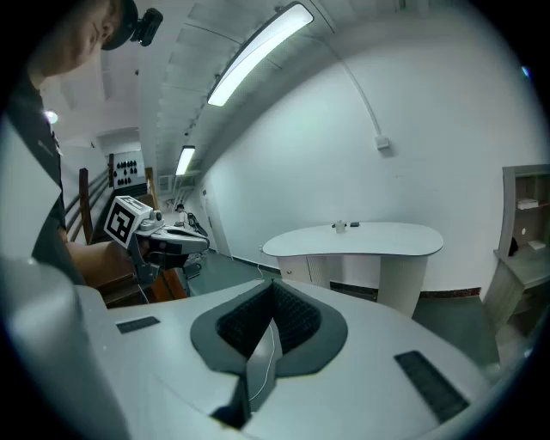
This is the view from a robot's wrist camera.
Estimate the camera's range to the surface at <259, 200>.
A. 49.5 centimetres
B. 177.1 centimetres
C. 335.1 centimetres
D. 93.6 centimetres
B
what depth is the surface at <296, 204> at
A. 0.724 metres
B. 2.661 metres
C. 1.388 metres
C
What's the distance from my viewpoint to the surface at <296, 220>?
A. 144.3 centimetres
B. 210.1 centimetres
A
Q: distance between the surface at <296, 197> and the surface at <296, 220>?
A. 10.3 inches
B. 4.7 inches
A
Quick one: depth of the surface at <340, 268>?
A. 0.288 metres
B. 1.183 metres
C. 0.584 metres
B
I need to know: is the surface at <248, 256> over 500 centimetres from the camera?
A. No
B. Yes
A
